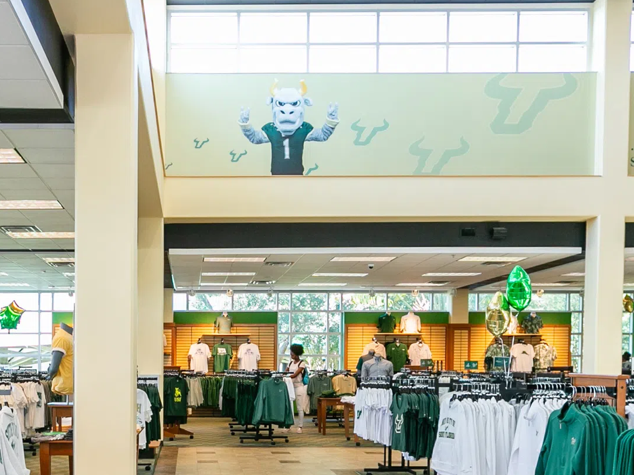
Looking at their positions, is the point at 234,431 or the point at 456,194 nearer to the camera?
the point at 456,194

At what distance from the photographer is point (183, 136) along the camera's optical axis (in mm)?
12245

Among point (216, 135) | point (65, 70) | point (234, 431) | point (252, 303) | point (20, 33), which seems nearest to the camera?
point (20, 33)

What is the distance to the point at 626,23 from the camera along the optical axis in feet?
44.8

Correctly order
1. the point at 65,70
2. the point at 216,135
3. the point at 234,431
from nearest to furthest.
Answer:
the point at 65,70, the point at 216,135, the point at 234,431

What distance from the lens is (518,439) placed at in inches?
251

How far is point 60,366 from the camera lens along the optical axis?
34.8 ft

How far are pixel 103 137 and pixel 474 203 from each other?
7.47 meters

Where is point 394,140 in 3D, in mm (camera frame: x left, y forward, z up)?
(-1036, 12744, 1372)

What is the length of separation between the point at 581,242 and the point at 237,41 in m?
6.20

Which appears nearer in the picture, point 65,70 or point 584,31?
point 65,70

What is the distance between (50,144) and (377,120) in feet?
19.4

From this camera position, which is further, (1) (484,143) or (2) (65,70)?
(1) (484,143)

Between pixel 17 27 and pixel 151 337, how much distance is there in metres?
8.11

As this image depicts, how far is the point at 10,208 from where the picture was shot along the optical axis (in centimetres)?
1152

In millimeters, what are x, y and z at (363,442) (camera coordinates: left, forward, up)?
(-825, 15237, -3831)

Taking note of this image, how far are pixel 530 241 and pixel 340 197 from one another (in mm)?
3260

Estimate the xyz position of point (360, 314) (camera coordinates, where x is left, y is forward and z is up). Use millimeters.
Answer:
(-1201, 25537, -2433)

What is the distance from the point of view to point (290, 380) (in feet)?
50.6

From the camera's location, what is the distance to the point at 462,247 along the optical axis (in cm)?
1363

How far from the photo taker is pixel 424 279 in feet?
71.1

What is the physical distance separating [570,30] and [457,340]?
41.9ft

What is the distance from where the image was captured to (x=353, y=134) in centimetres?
1266
